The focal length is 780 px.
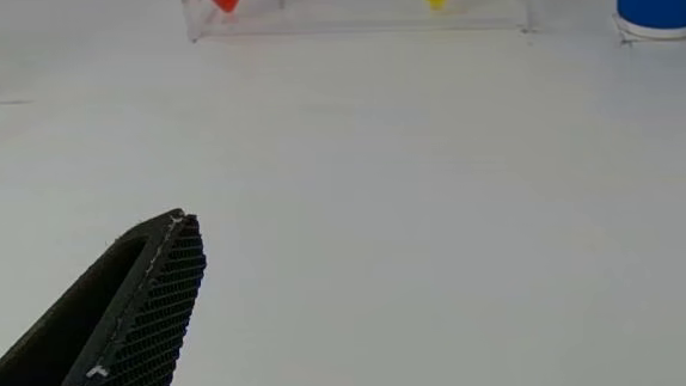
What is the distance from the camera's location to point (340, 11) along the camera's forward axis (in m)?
0.566

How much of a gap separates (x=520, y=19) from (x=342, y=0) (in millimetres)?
128

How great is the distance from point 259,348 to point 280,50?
278 millimetres

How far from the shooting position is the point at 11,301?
339mm

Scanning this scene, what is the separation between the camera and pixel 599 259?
0.324 m

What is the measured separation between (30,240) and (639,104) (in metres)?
0.326

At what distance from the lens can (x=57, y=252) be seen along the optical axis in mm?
365

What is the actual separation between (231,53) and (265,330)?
0.273 meters

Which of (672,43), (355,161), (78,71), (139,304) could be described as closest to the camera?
(139,304)

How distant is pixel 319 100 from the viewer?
1.536ft

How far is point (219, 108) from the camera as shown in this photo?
47.0cm

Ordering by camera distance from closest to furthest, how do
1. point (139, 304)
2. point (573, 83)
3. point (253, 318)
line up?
point (139, 304) < point (253, 318) < point (573, 83)

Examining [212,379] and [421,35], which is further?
[421,35]

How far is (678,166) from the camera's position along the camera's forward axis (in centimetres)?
37.7

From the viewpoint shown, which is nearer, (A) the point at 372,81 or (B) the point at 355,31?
(A) the point at 372,81

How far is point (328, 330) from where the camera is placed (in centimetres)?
30.4

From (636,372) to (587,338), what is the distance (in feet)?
0.077

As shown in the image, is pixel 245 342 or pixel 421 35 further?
pixel 421 35

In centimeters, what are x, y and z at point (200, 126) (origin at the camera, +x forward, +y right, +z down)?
(45.4, -7.8, -3.7)

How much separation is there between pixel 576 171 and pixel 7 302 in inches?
10.42

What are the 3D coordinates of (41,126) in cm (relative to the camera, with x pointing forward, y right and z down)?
(47.0, -16.9, -3.7)

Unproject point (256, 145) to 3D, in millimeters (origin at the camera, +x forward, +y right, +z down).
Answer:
(431, -45, -25)

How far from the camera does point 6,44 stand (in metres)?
0.582
